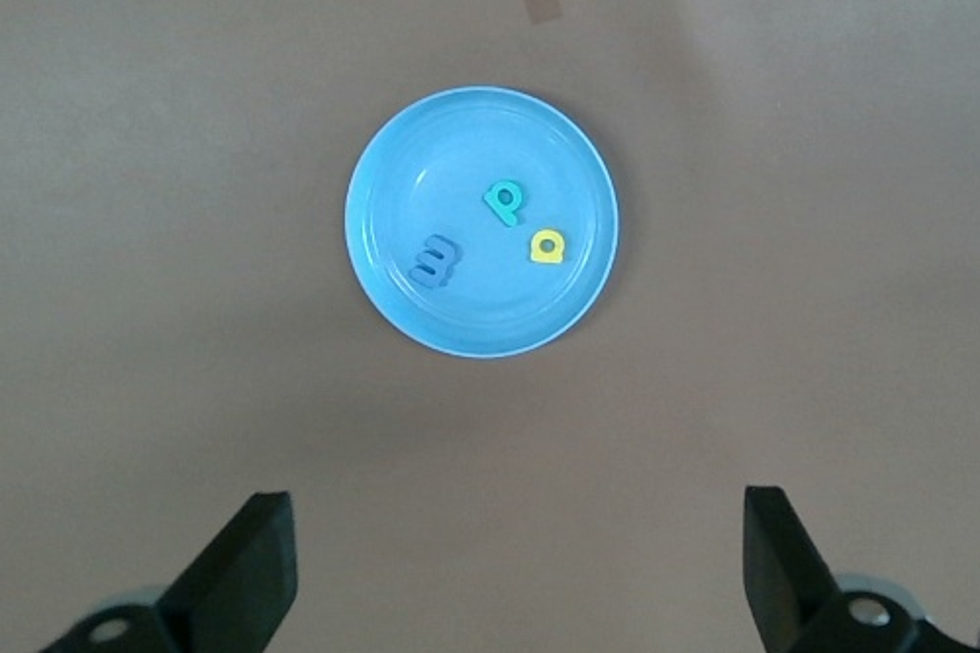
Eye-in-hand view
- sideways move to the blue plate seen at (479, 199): 2.3 inches left
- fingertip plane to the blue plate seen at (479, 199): 16.1 inches
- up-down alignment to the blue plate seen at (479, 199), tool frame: 1.6 inches up
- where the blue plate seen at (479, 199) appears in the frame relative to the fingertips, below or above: above
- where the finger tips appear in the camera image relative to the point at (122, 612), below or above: above
